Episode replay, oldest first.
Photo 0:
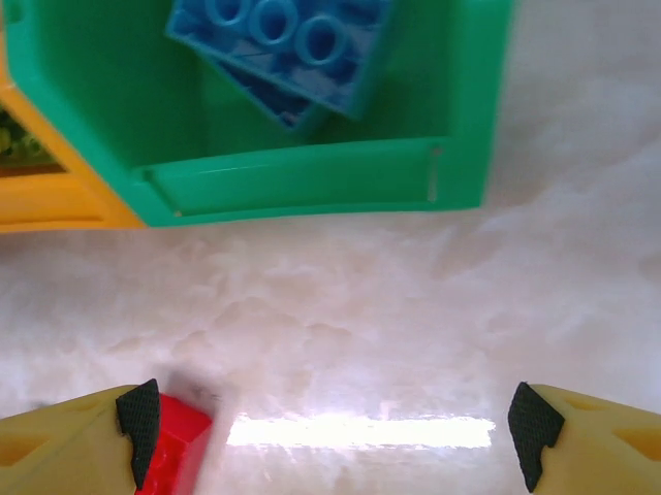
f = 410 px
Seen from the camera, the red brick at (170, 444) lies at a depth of 172 mm.
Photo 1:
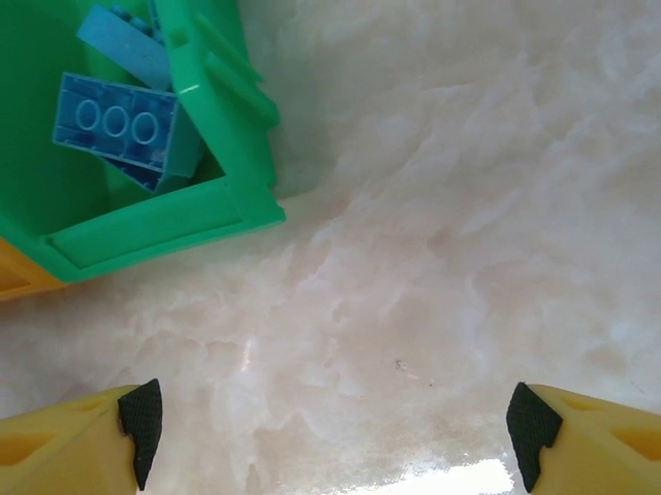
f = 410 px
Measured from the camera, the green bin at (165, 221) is 174 mm away.
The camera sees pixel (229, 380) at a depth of 208 mm.
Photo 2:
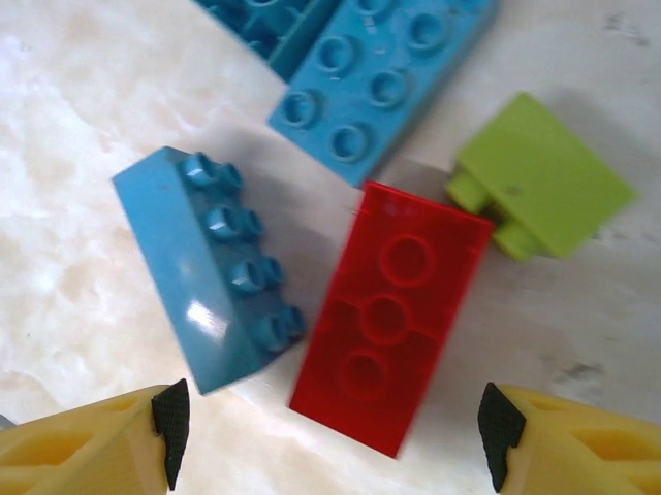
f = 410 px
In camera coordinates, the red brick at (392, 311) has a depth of 104 mm.
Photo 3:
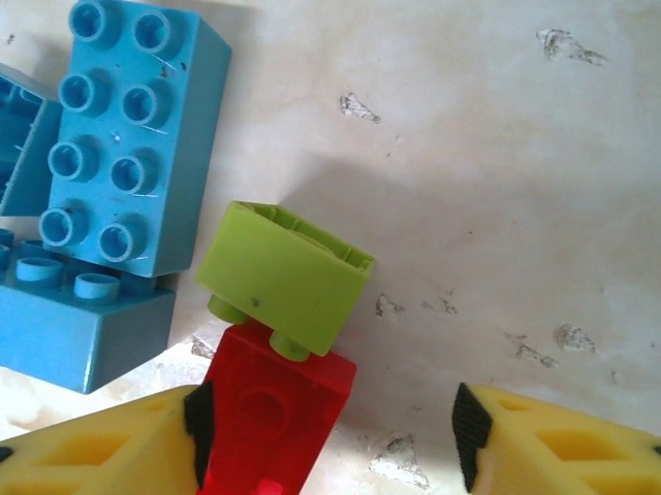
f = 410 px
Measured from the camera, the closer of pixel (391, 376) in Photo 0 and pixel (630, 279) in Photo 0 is pixel (630, 279) in Photo 0.
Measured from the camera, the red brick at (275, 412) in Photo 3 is 91 mm away.
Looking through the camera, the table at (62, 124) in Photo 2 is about 151 mm away.
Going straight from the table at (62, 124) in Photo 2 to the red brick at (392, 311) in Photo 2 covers 141 mm.
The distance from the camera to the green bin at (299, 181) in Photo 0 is 128 mm.
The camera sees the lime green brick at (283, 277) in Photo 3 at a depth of 81 mm.
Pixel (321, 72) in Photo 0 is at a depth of 117 mm.
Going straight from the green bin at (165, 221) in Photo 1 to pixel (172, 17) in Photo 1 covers 79 mm.
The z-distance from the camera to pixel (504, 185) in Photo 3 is 102 mm.
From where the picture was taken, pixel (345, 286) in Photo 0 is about 169 mm away.
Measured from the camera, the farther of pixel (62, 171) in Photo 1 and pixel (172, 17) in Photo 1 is pixel (62, 171) in Photo 1.
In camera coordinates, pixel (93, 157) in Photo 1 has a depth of 224 mm.
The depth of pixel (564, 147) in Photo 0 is 143 mm.
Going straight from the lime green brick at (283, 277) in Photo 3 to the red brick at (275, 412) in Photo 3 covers 33 mm.
